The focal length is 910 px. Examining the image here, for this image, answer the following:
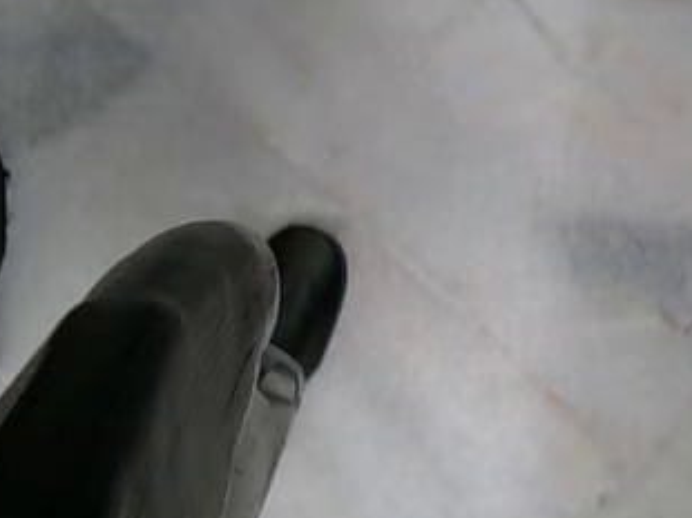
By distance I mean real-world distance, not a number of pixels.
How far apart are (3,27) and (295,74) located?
7.96 inches

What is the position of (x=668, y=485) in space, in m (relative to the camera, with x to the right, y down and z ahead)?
(0.229, 0.160, 0.631)

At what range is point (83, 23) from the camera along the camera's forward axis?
61.5 cm

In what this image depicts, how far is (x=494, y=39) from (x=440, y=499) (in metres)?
0.324

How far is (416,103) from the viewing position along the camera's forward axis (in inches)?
23.95

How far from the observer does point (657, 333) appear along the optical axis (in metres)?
0.620

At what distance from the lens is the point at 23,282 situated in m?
0.642

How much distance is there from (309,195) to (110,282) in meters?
0.535

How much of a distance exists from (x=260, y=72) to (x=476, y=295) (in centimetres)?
21.4

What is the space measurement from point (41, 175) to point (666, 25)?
44.1cm

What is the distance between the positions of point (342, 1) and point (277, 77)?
0.222ft

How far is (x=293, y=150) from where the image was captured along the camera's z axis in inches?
24.31

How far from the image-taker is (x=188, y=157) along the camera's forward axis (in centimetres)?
62.3

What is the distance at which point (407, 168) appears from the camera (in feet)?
2.016

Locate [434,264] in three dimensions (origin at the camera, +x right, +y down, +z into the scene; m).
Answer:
(0.062, 0.003, 0.622)

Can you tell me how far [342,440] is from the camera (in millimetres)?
641

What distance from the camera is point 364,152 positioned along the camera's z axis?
0.615 meters

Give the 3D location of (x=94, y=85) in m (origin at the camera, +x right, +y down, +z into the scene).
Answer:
(-0.171, -0.119, 0.620)
